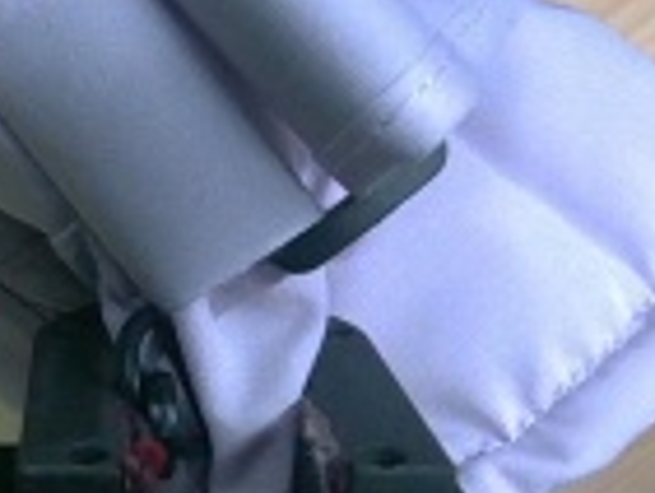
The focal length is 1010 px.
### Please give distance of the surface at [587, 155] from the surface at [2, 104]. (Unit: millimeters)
80 millimeters

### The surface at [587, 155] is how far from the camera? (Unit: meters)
0.140 meters

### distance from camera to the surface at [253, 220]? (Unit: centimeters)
8.6 centimeters

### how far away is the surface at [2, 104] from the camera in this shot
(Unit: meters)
0.086 meters

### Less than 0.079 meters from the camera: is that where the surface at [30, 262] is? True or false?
false

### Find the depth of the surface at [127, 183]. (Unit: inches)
3.3 inches

